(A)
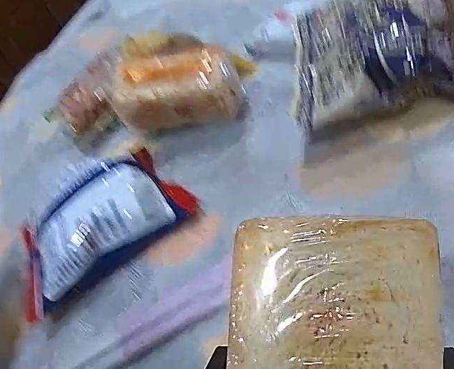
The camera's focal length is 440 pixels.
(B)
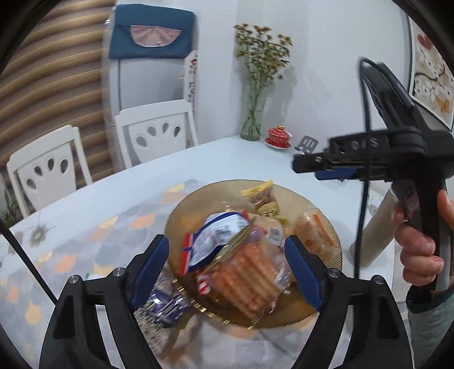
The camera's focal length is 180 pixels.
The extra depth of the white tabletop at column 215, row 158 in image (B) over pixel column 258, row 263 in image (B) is 0.43 metres.
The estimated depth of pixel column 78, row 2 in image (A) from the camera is 1.61 metres.
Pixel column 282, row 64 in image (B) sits 0.53 metres from the camera.
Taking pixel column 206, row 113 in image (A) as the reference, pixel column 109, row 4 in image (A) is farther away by 0.36 metres.
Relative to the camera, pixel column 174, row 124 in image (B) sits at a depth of 0.71 metres.
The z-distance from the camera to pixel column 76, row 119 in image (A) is 0.33 metres.
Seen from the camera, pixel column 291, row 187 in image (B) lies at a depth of 0.49 metres.
